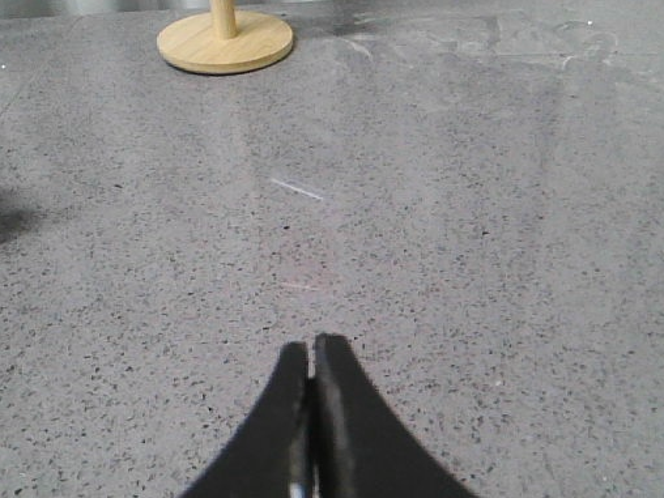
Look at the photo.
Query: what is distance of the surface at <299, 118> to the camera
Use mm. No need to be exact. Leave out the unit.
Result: 488
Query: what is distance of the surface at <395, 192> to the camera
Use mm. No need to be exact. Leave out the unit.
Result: 404
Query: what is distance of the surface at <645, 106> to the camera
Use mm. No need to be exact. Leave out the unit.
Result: 481
